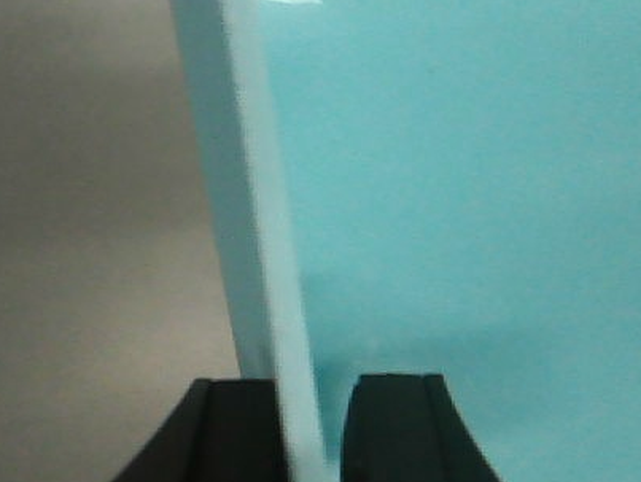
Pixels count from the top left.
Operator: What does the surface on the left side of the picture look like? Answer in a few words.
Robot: Plain, blurry and greyish-brown
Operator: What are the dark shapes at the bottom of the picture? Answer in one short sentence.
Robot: They look like the two fingers of the gripper.
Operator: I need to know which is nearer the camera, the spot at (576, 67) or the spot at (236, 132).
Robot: the spot at (236, 132)
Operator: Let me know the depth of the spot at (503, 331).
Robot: about 7.4 in
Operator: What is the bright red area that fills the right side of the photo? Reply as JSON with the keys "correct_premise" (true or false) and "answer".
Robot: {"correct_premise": false, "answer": "The area on the right is light blue or turquoise, not red. It looks like the inside of a bin or tray."}
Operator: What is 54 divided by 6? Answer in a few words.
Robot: It is 9
